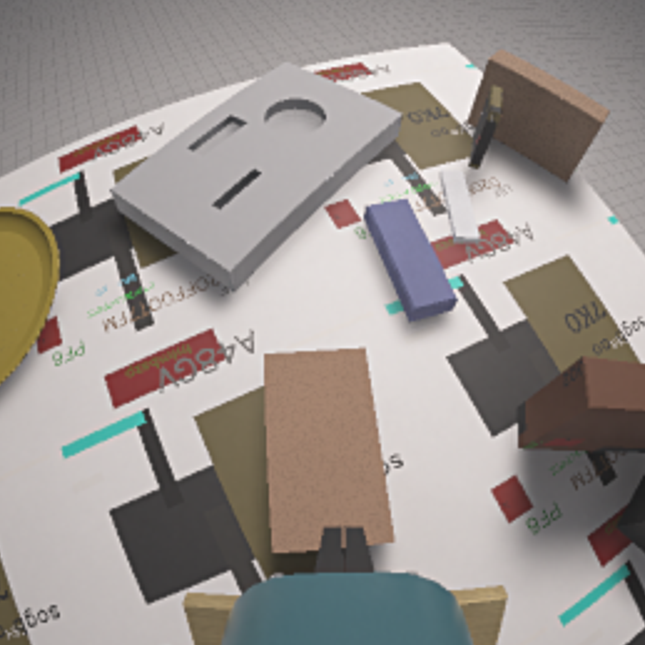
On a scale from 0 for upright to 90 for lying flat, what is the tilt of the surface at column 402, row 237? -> around 90°
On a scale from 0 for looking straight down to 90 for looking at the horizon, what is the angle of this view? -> around 27°
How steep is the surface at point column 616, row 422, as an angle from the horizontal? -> around 89°
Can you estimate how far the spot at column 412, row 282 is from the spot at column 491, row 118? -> around 13 cm
